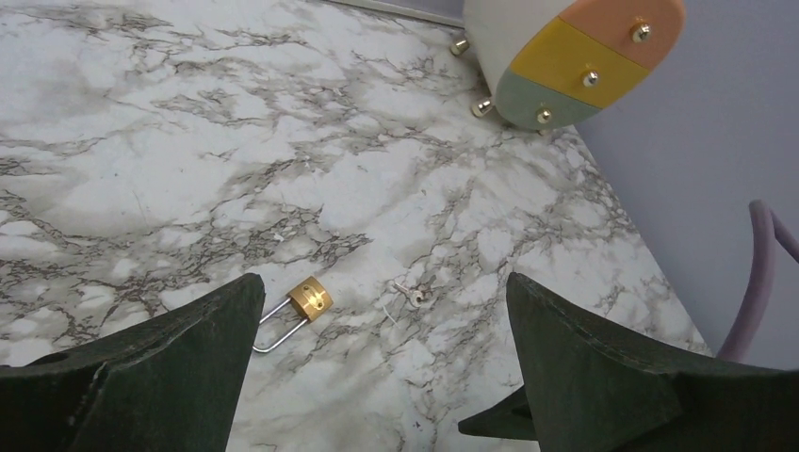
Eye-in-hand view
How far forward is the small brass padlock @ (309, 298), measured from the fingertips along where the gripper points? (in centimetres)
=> 8.6 centimetres
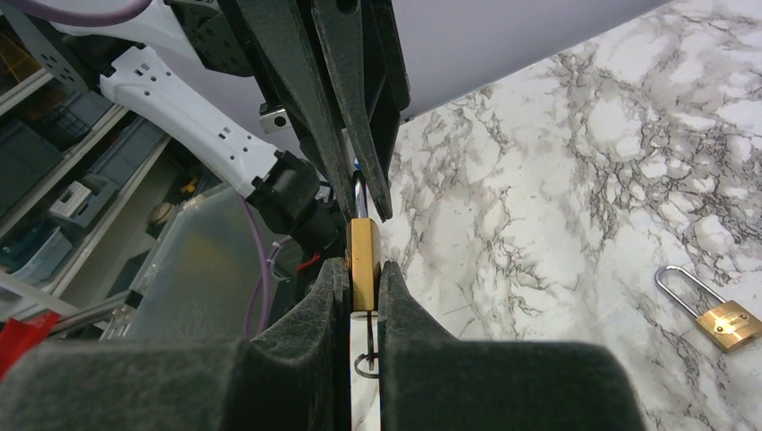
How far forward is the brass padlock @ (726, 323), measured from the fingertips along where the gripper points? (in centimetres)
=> 3.4 centimetres
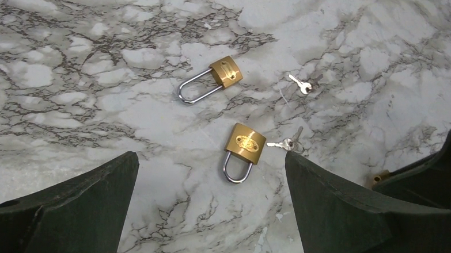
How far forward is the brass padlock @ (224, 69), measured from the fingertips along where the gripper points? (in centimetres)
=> 13.2 centimetres
